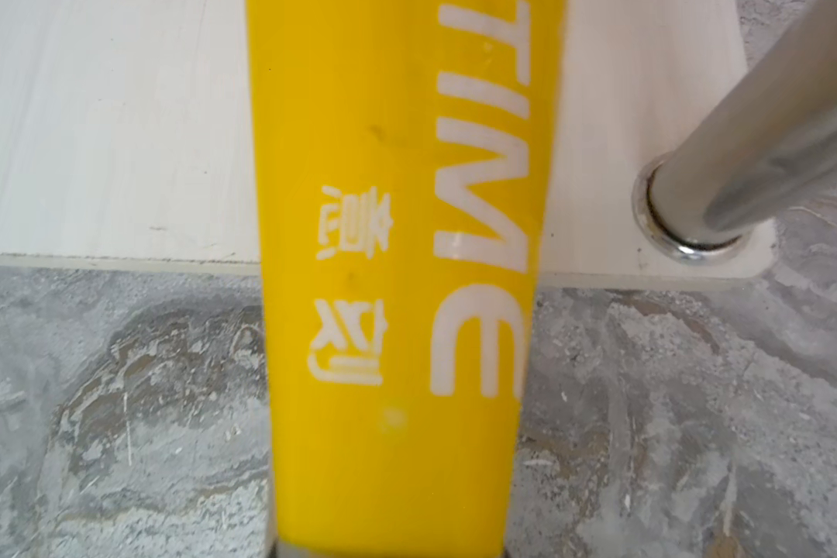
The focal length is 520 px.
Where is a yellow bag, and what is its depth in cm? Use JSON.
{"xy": [389, 154], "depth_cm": 7.0}
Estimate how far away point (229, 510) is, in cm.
20.2
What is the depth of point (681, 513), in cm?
18.3
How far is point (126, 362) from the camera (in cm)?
22.6
